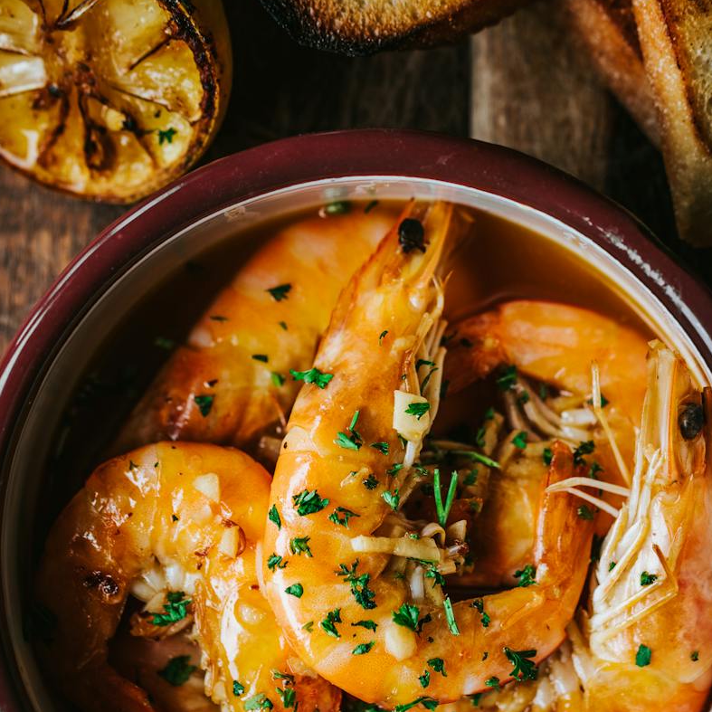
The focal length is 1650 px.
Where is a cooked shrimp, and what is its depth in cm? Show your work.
Location: (366, 488)
Edges: (366, 263), (423, 694)
Size in pixels = sqrt((423 - 366)^2 + (694 - 263)^2) = 435 px
Physical size: about 8.8 cm
Depth = focal length * physical size / size in pixels = 1650 * 8.8 / 435 = 33.4 cm
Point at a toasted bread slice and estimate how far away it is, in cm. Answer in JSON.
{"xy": [634, 91], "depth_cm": 38.3}
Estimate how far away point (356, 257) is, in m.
0.359
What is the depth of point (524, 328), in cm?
35.8
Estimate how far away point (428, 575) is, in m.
0.336
